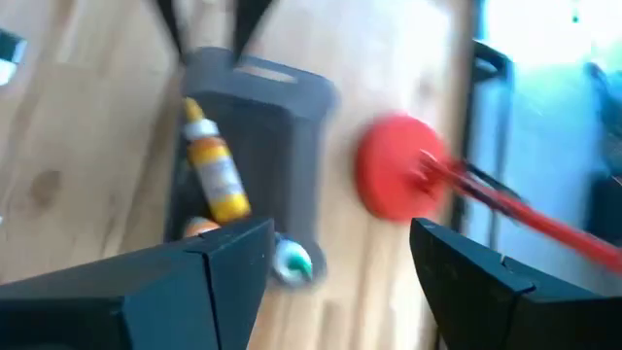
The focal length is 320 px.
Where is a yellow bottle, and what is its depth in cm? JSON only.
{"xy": [208, 151], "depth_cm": 29.3}
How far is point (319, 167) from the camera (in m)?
0.382
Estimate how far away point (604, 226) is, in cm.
227.2
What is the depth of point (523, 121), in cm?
201.1
